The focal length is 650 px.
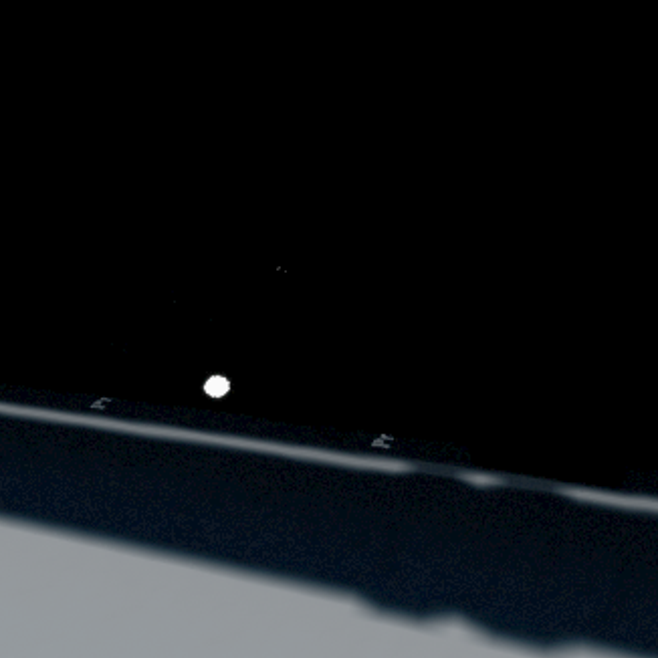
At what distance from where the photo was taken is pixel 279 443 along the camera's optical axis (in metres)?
4.98

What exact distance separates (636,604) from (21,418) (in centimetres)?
486

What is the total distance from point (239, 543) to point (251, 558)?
6.1 inches

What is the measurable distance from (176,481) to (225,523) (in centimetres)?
62

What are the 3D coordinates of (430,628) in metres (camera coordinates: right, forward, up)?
(0.54, 3.44, -1.63)

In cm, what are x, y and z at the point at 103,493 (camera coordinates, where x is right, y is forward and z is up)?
(-164, 458, -122)

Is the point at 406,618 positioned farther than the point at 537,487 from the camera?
No

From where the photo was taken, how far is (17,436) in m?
5.29

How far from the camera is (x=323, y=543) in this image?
13.2 ft

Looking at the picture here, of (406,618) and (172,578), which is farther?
(172,578)

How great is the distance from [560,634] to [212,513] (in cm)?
224

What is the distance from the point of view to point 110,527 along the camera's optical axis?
4.26 meters

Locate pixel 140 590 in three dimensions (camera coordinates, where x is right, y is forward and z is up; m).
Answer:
(-1.13, 3.77, -1.58)

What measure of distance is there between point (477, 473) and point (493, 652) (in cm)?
140

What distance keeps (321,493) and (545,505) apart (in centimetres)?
148

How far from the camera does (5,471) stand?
489 centimetres

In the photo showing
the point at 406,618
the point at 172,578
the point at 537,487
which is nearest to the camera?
the point at 406,618

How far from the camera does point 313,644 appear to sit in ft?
11.1

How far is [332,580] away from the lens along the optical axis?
377cm

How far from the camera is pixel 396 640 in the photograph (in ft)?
11.1

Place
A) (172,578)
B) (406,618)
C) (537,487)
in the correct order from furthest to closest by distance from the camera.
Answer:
(537,487) → (172,578) → (406,618)

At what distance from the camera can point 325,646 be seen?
3375 millimetres
